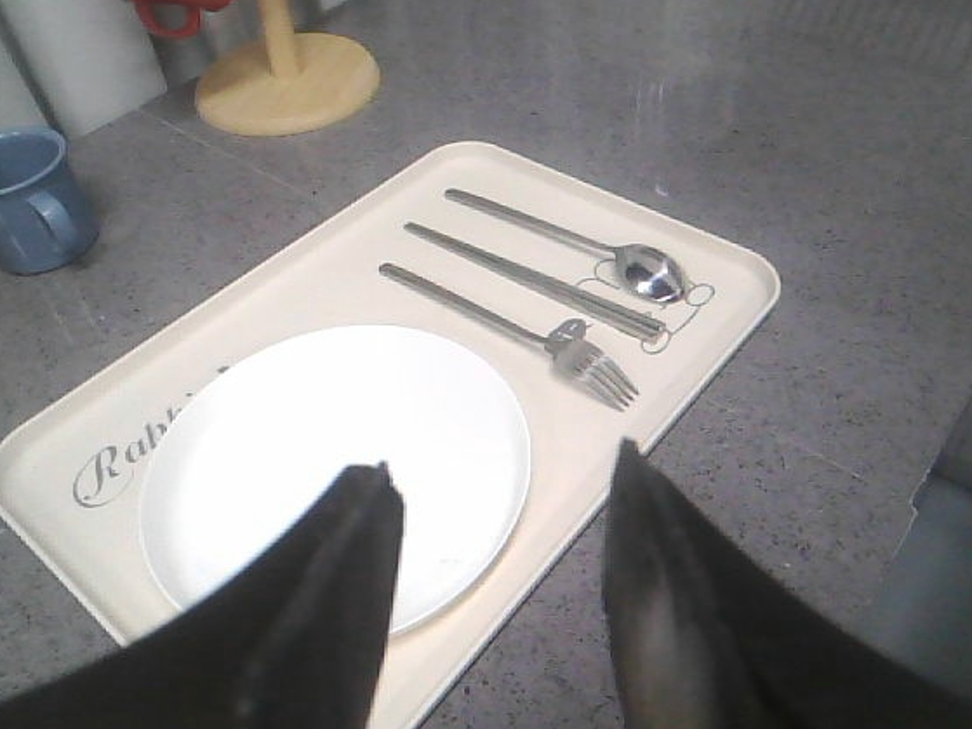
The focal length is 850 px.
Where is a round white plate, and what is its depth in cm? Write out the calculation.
Pixel: (331, 399)
Endpoints: (155, 452), (523, 494)
Apparent size = sqrt((523 - 155)**2 + (494 - 452)**2) = 370 px
Physical size ~ 17.9 cm
Depth = focal length * physical size / apparent size = 850 * 17.9 / 370 = 41.1 cm
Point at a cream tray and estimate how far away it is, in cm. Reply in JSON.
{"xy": [63, 477], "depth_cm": 43.2}
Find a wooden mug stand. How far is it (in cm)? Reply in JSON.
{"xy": [287, 82], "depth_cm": 69.2}
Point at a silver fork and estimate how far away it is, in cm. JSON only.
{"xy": [581, 361], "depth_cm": 46.8}
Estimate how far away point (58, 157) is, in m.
0.527
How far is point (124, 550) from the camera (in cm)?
40.0
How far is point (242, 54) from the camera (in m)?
0.730
